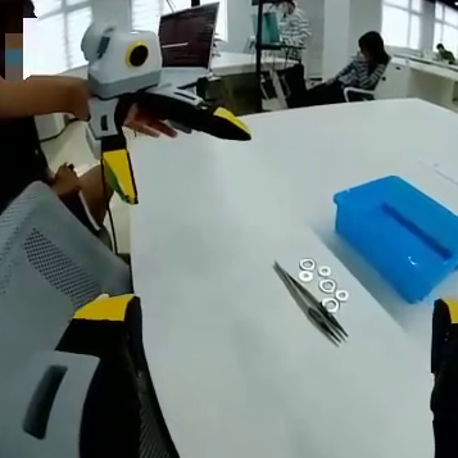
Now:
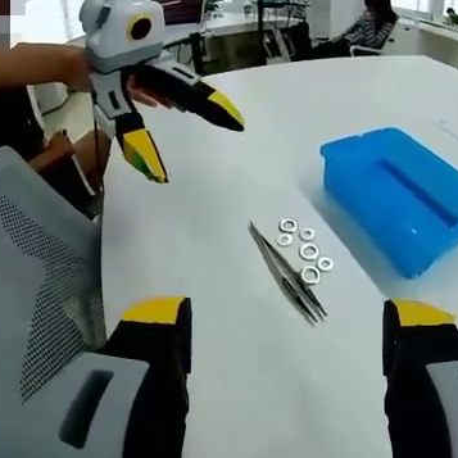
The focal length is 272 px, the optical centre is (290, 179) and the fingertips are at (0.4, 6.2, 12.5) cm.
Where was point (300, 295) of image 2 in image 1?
[324, 321]
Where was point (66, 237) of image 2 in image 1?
[97, 272]
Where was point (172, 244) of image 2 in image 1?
[201, 281]
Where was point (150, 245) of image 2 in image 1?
[179, 282]
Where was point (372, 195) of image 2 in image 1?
[380, 237]
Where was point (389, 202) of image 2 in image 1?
[391, 241]
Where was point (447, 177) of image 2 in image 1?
[440, 217]
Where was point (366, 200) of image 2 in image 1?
[374, 241]
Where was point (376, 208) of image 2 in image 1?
[383, 247]
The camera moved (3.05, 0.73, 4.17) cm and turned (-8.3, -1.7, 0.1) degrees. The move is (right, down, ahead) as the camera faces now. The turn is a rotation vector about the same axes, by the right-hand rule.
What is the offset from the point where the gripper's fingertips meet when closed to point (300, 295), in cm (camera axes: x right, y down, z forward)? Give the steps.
In image 1: (324, 321)
Lens distortion: too large to triangulate
Estimated depth ≈ 21.0 cm
Right of the camera ≈ 0.8 cm
Down from the camera ≈ 9.6 cm
Offset = (right, down, depth) - fingertips = (0.8, 9.6, 21.0) - (0.4, 6.2, 12.5) = (0.4, 3.4, 8.5) cm
Would the fingertips close on that exact spot? no
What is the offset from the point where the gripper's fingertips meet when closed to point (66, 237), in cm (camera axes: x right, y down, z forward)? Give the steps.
In image 1: (97, 272)
Lens distortion: too large to triangulate
Estimated depth ≈ 21.1 cm
Right of the camera ≈ -23.9 cm
Down from the camera ≈ 6.2 cm
Offset = (right, down, depth) - fingertips = (-23.9, 6.2, 21.1) - (0.4, 6.2, 12.5) = (-24.3, 0.0, 8.6) cm
Would the fingertips close on that exact spot? no
